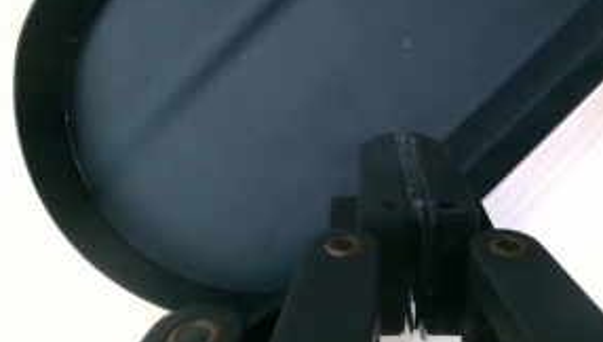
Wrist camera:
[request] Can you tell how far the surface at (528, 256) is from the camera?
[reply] 6.7 centimetres
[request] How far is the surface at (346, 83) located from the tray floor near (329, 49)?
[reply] 1.5 centimetres
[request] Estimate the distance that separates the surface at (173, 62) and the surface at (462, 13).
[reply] 11.8 centimetres
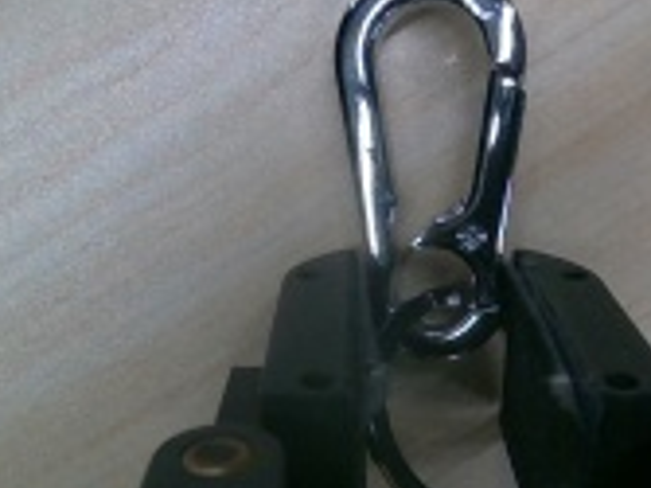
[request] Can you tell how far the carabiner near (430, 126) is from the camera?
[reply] 10.9 centimetres
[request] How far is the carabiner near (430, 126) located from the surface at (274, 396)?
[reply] 5.0 centimetres
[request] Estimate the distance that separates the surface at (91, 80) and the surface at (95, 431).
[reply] 4.4 centimetres
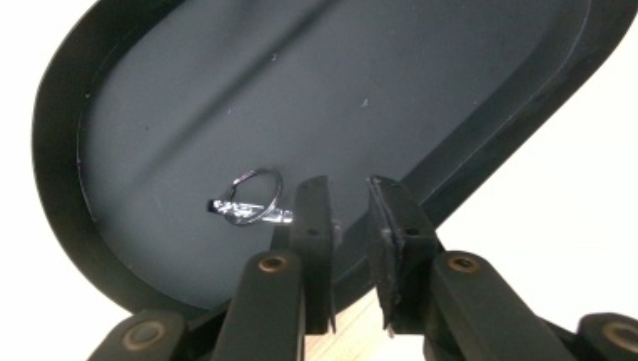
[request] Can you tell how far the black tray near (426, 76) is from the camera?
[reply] 18.4 centimetres
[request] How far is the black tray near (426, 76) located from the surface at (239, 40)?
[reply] 9.4 centimetres
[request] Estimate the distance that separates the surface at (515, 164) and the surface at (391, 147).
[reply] 6.9 centimetres
